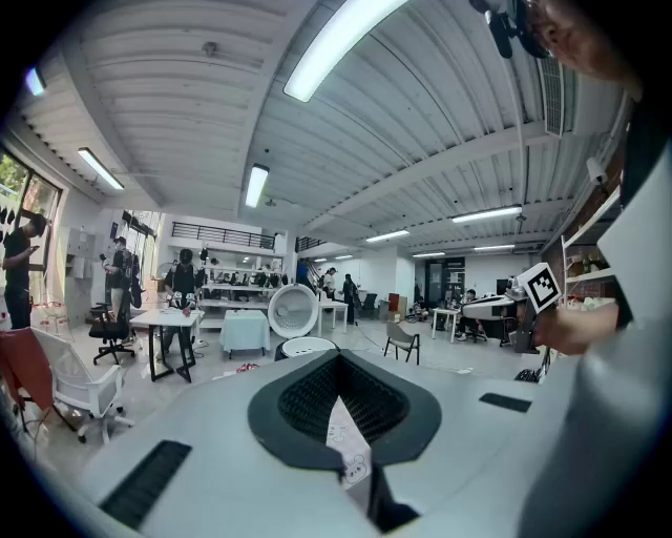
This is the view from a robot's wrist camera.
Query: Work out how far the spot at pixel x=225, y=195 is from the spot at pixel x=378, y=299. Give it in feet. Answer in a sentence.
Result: That's roughly 17.2 feet.
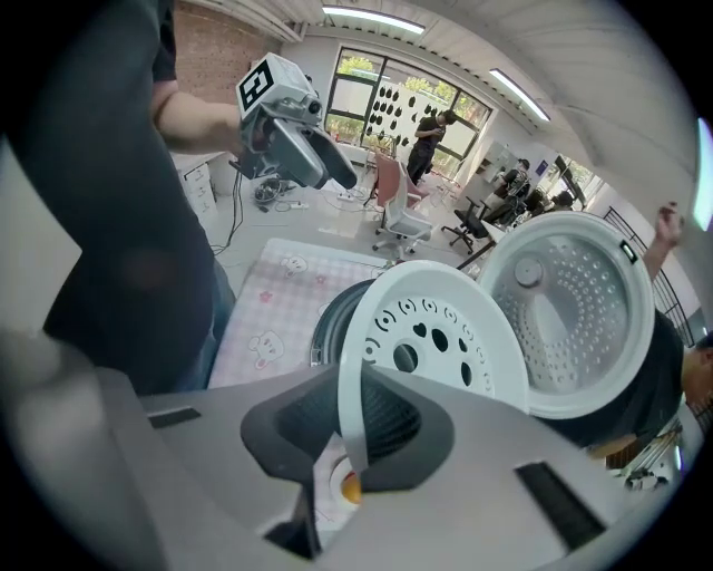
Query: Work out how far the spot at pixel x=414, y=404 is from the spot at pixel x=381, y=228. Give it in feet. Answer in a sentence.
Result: That's roughly 7.5 feet.
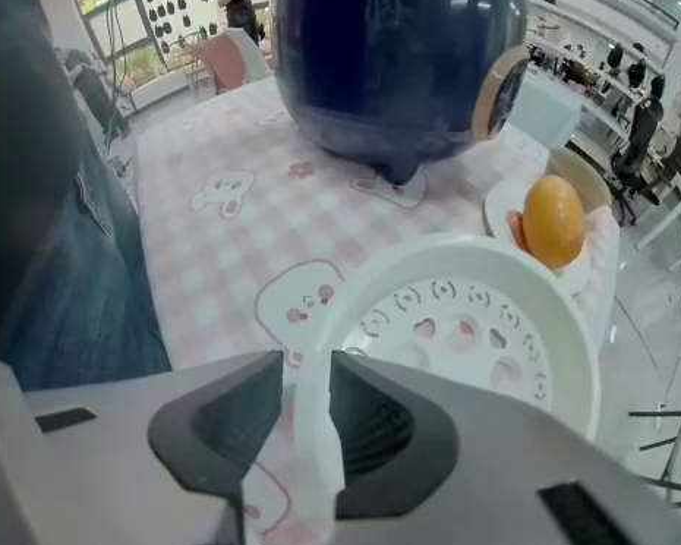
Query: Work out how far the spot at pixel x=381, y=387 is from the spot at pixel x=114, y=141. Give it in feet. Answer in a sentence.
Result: That's roughly 13.1 feet.
